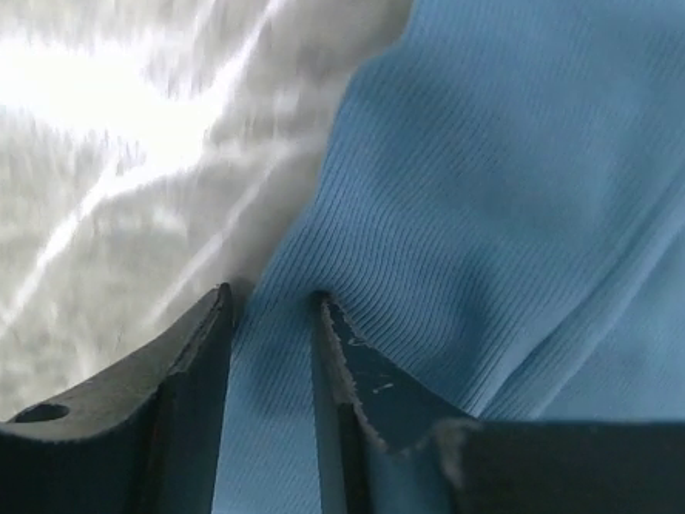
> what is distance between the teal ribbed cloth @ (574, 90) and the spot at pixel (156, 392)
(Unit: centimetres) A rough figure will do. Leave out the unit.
11
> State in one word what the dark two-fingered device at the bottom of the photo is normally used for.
Gripping
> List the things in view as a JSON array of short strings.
["blue ribbed cloth", "shiny grey surface", "dark gripper fingers"]
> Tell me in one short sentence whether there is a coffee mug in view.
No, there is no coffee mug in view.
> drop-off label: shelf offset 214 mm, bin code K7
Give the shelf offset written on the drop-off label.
214 mm
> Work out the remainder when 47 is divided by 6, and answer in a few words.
The remainder is 5
